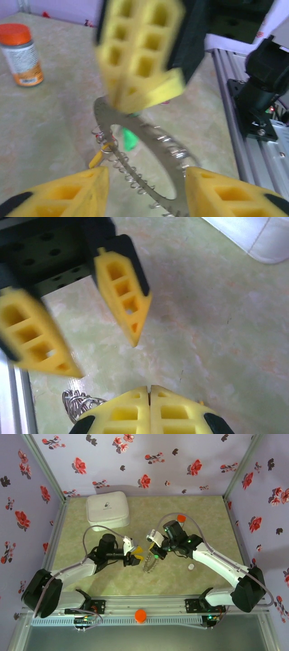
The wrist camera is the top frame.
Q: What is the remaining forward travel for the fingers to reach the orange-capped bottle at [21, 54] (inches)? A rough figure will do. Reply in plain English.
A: The approach-axis offset between the TCP and the orange-capped bottle at [21, 54] is 10 inches.
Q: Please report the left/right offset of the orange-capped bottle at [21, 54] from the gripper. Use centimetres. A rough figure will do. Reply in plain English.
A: The sideways correction needed to align the end effector with the orange-capped bottle at [21, 54] is 22 centimetres left.
